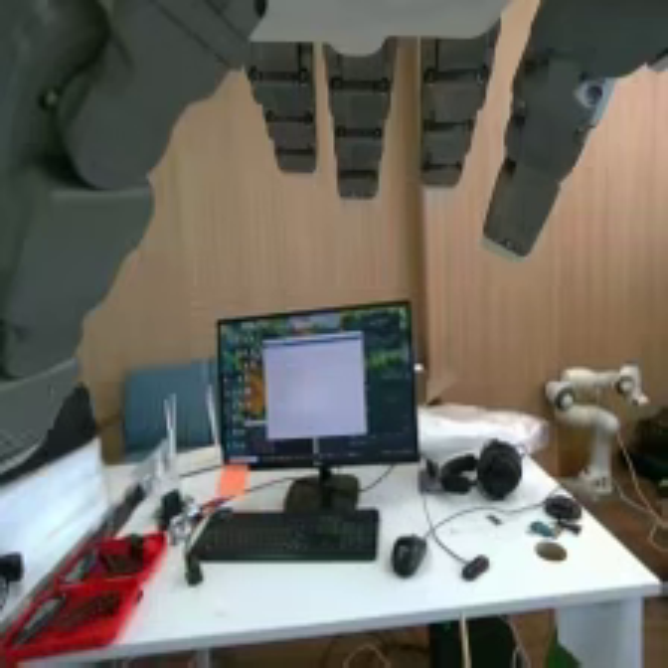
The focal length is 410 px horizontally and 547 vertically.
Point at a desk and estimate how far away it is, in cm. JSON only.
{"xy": [445, 583], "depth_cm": 79.0}
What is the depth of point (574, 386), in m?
2.410
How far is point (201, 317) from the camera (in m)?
2.682
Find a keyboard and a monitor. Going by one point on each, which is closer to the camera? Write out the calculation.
Keyboard: pixel (287, 538), depth ≈ 94.0 cm
Monitor: pixel (317, 386), depth ≈ 108.9 cm
Compare the depths: 94.0 < 108.9
Closer: keyboard
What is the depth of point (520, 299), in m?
2.577
